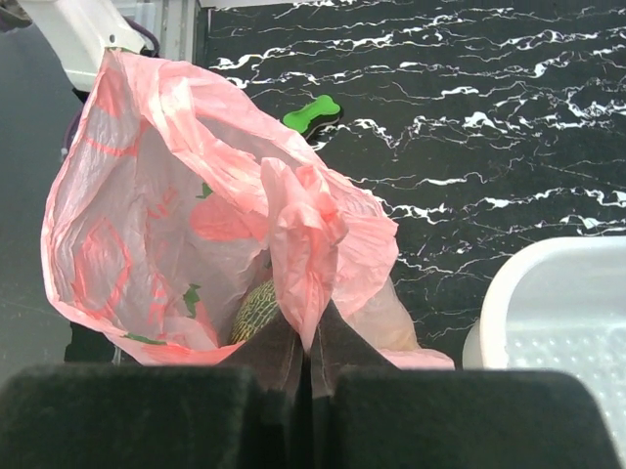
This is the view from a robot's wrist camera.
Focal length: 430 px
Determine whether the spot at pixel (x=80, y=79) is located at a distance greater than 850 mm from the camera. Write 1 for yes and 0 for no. 0
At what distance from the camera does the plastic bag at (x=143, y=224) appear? 250 mm
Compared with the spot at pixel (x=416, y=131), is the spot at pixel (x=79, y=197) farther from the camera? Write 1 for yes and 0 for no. 0
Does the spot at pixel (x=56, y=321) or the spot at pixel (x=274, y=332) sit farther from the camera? the spot at pixel (x=56, y=321)
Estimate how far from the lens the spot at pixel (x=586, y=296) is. 413 mm
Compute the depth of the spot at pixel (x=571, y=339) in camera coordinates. 439 mm
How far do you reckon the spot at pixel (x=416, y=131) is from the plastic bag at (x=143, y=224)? 406 mm
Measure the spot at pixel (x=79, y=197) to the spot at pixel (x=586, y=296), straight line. 443 mm
